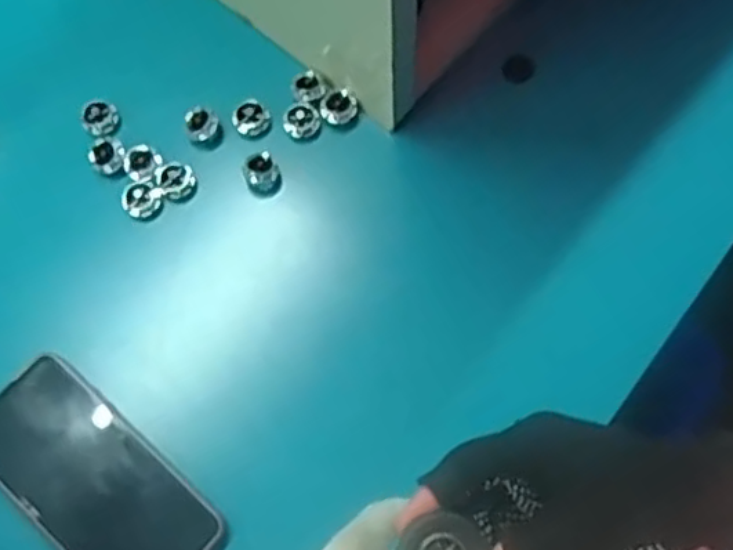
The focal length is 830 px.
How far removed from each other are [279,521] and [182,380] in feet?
0.39

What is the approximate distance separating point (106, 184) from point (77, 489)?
8.62 inches

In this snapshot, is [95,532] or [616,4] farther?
[616,4]

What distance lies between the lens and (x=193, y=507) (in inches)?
20.06

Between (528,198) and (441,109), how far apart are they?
0.09 m

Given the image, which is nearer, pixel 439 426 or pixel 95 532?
pixel 95 532

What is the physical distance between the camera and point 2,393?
54.7 centimetres

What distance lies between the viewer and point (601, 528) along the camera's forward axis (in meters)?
0.36

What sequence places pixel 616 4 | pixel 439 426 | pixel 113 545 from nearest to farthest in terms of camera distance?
1. pixel 113 545
2. pixel 439 426
3. pixel 616 4

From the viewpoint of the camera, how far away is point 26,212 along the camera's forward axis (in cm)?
61.3

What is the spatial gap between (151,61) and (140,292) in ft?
0.60

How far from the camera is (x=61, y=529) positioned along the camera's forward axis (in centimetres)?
51.4

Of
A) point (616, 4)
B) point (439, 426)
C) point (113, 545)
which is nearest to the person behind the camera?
point (113, 545)

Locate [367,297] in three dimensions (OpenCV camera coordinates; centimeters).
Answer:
(0.1, 1.7, 60.4)

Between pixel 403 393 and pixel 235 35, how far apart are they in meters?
0.30

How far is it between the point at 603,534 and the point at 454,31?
40.4cm

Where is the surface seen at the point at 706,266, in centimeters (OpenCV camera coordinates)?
(24.3, -0.6, 59.4)

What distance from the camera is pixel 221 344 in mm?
586

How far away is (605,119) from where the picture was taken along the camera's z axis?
0.64 metres

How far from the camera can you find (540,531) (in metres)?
0.37

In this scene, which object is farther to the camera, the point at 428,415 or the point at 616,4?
the point at 616,4

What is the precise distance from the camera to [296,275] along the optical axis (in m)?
0.60

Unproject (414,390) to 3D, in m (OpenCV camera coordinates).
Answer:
(0.035, 0.083, 0.597)
